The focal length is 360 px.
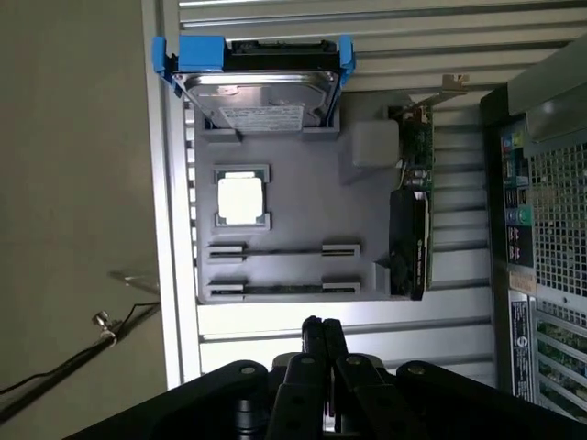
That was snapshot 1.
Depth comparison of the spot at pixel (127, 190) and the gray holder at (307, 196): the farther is the spot at pixel (127, 190).
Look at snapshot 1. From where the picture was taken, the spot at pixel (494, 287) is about 0.355 m away.
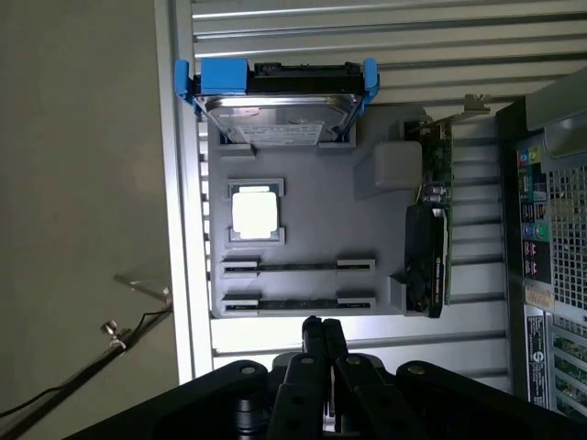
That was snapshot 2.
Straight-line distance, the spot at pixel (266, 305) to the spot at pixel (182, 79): 0.221 m.
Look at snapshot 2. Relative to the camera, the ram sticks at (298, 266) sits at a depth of 0.354 m.
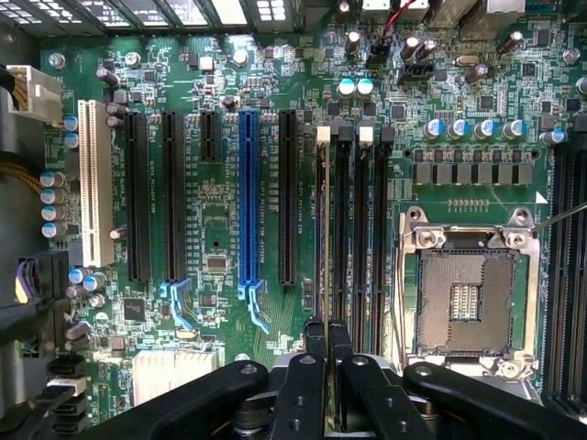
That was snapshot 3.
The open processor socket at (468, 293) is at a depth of 0.193 m.
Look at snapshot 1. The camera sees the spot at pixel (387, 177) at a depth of 0.354 m.
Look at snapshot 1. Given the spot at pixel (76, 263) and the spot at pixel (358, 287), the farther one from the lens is the spot at pixel (76, 263).
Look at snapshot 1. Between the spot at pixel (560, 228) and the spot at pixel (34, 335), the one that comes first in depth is the spot at pixel (560, 228).
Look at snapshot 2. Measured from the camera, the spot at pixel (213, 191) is 0.356 m away.
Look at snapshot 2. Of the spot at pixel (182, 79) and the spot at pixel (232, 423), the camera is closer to the spot at pixel (232, 423).
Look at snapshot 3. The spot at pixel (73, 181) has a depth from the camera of 0.197 m.
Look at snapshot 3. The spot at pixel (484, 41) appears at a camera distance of 0.184 m.
